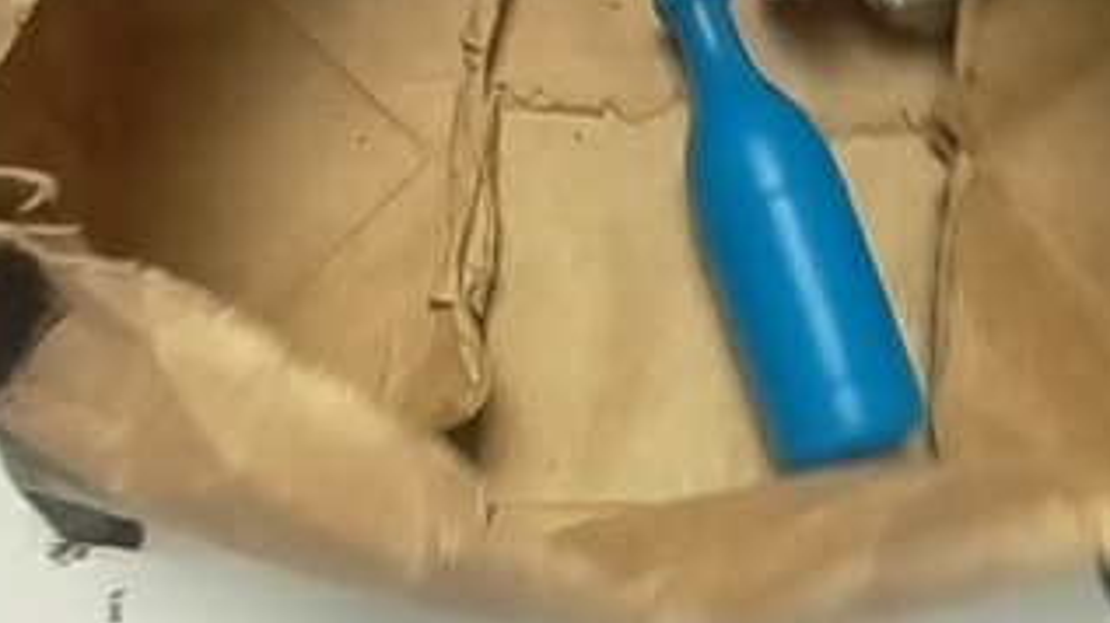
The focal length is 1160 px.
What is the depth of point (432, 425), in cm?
24.3
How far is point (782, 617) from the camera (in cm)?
12.5
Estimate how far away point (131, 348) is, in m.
0.136
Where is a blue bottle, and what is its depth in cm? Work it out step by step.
Position in the image: (793, 267)
Endpoints: (699, 243), (848, 190)
Apparent size = √((848 − 699)² + (243 − 190)²) = 158 px
Real size ≈ 3.3 cm
Distance from the camera = focal length × real size ÷ apparent size = 1160 × 3.3 ÷ 158 = 24.2 cm
